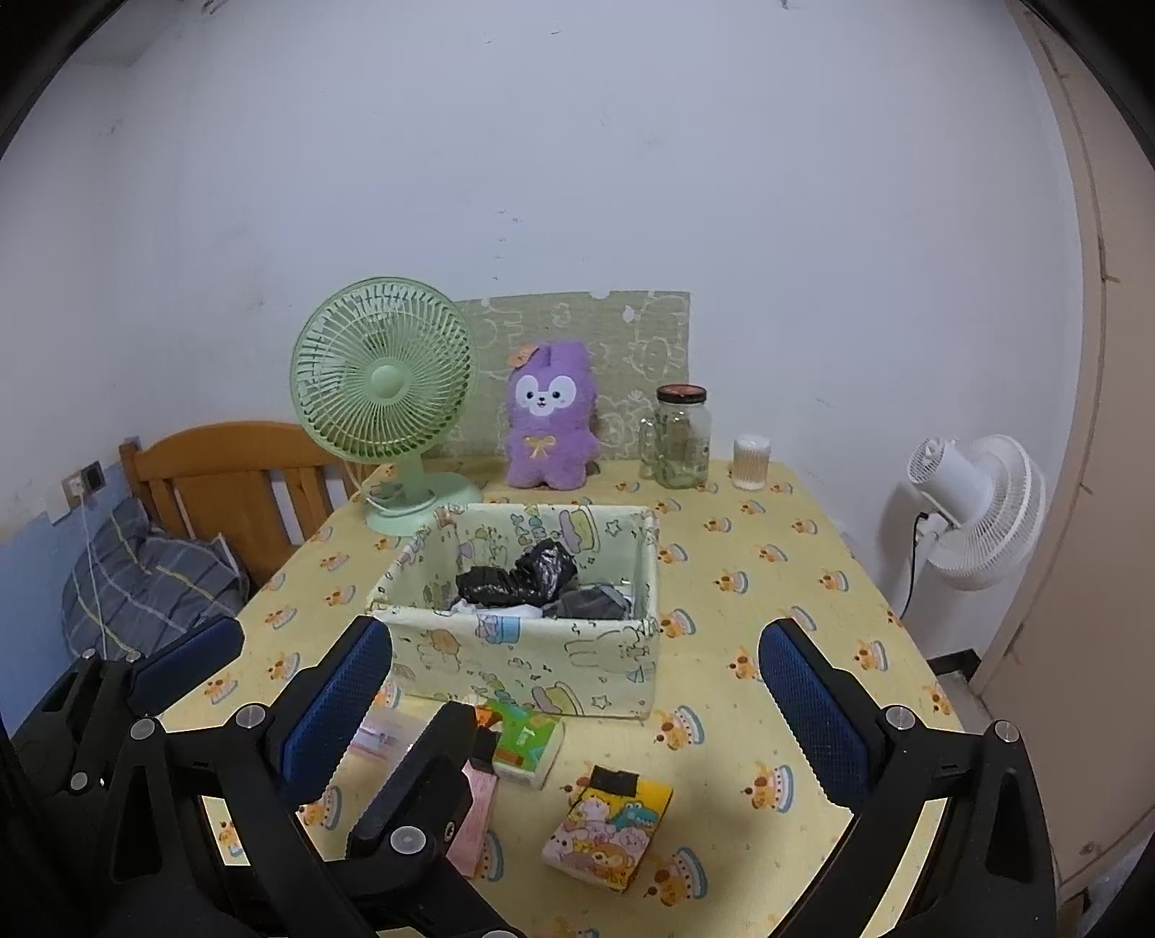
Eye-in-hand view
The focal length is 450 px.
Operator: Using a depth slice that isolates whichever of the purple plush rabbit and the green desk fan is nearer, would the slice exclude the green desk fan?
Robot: No.
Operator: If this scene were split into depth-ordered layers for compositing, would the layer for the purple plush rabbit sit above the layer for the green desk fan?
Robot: No.
